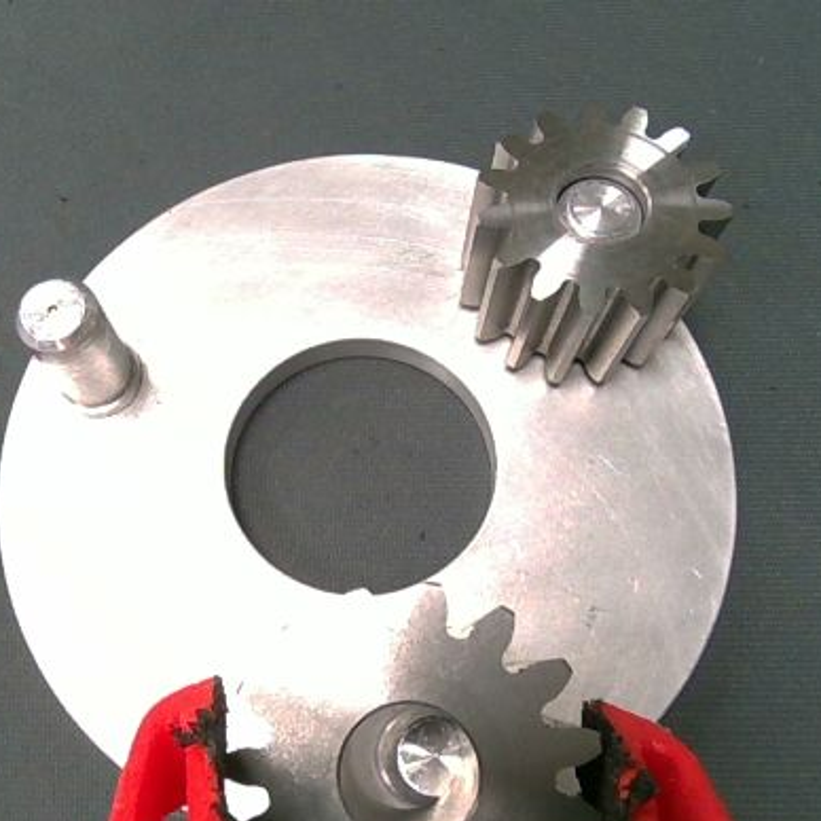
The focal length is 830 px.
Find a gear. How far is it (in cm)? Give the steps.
Pixel: (593, 244)
Edges: (484, 172), (685, 310)
Apparent span = √((685 - 484)² + (310 - 172)²) = 244 px
True span ≈ 3.9 cm
Depth = focal length × true span / apparent span = 830 × 3.9 / 244 = 13.3 cm
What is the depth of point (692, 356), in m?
0.15
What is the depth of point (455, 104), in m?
0.18
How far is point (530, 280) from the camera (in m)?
0.14
